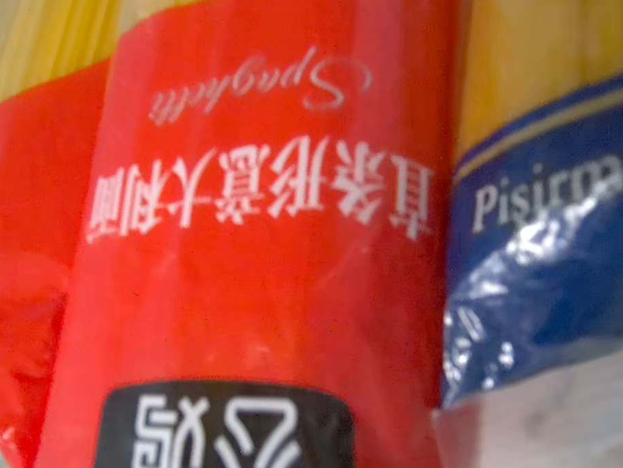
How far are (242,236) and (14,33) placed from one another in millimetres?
107

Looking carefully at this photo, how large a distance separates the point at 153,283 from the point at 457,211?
47mm

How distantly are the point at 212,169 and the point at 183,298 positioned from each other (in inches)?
0.79

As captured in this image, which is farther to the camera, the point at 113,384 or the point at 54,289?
the point at 54,289

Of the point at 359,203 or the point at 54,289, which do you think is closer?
the point at 359,203

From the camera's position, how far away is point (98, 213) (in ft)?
0.27

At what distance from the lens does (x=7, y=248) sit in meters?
0.10

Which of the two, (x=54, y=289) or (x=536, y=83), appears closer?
(x=536, y=83)

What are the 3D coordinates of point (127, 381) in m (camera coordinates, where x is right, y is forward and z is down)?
(-0.026, 0.064, 0.020)

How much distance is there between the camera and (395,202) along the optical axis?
0.230 ft

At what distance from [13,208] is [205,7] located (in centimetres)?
5.8

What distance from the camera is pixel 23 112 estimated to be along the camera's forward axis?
0.382ft

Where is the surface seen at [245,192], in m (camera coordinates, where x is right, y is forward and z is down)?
(-0.010, 0.071, -0.005)

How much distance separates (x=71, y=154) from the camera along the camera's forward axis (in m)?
0.11

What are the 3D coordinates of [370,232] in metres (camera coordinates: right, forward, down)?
(0.009, 0.067, 0.000)

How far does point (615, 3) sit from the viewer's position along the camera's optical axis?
0.222 feet

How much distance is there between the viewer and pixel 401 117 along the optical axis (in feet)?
0.24

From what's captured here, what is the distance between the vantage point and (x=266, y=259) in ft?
0.21

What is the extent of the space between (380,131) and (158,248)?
1.49 inches

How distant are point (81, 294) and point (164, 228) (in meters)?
0.02

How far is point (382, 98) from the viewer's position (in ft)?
0.24
